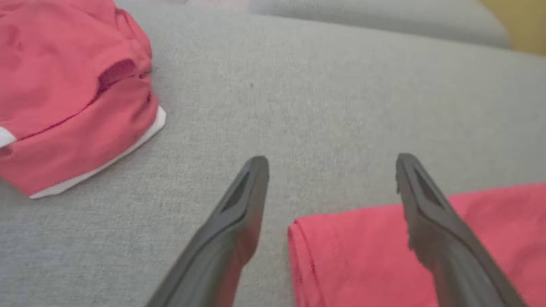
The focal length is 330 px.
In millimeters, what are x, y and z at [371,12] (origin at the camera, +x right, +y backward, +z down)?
(182, -576, -265)

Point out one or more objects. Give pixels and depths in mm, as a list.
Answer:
- garment (539, 243): 190 mm

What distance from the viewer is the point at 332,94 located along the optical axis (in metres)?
0.29

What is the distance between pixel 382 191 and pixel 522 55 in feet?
1.26

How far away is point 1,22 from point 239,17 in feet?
0.72

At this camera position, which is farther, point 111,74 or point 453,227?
point 111,74

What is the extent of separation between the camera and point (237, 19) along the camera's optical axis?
386 mm

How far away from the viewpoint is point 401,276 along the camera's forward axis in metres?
0.17

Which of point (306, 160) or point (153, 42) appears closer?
point (306, 160)

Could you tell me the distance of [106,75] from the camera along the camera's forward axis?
0.712ft

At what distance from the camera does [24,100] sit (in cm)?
21.4

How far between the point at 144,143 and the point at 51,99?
0.06m

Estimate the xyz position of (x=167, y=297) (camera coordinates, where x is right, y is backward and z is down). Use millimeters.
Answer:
(-19, -69, 27)

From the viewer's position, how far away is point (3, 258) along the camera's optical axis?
7.24 inches

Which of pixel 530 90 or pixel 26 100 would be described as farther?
pixel 530 90

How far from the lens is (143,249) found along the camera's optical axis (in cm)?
18.9

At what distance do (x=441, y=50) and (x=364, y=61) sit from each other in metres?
0.13

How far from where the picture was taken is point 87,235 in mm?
193
